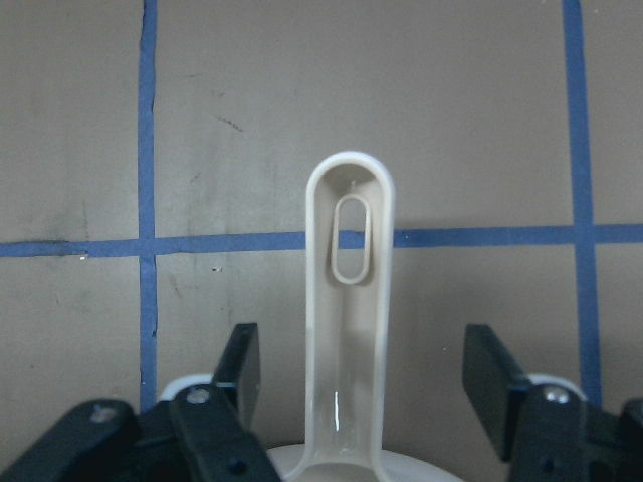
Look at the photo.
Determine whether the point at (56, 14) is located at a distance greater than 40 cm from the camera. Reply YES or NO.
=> NO
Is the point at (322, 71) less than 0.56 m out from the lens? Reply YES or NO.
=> YES
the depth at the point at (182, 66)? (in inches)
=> 11 in.
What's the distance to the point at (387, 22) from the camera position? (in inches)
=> About 10 in.
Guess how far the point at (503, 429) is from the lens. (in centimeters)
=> About 11 cm from the camera.
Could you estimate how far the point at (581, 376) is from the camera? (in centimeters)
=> 23 cm.
